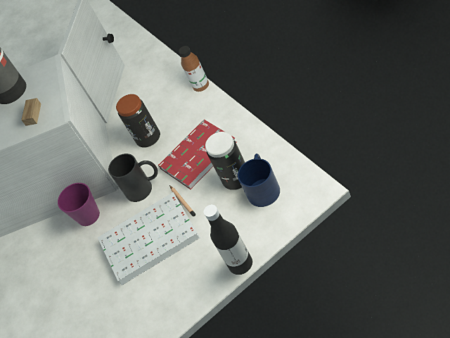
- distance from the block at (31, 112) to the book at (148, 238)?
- about 0.42 meters
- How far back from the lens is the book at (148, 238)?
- about 1.97 meters
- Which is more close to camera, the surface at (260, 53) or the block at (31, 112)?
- the block at (31, 112)
